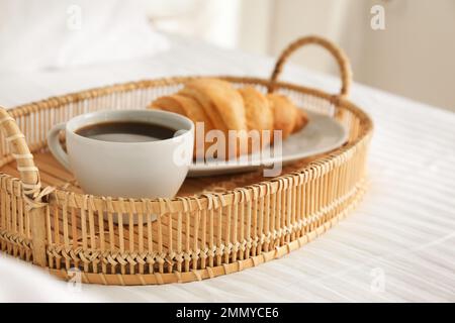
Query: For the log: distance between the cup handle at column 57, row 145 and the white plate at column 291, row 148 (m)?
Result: Around 0.244m.
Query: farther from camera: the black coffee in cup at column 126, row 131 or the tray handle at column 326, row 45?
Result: The tray handle.
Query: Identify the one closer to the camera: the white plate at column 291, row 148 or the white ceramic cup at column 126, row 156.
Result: The white ceramic cup.
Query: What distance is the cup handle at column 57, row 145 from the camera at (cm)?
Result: Around 83.1cm.
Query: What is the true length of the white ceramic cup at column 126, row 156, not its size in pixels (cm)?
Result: Around 11.0cm.
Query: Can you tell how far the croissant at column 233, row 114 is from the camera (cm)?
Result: Around 91.0cm.
